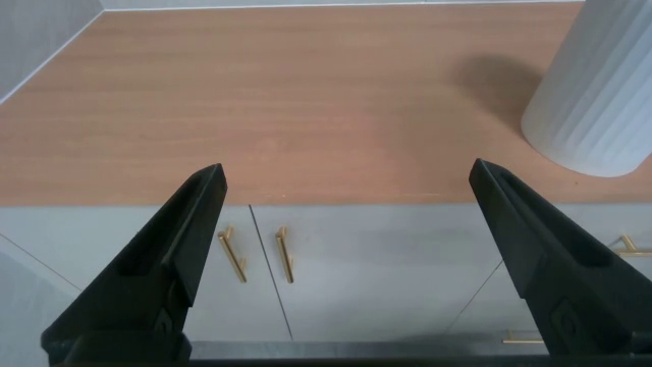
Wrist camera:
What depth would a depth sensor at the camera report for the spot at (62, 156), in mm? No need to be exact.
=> 475
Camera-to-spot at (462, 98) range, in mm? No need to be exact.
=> 543
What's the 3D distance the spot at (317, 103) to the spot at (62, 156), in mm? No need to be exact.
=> 383
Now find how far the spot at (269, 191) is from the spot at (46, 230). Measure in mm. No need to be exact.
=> 346
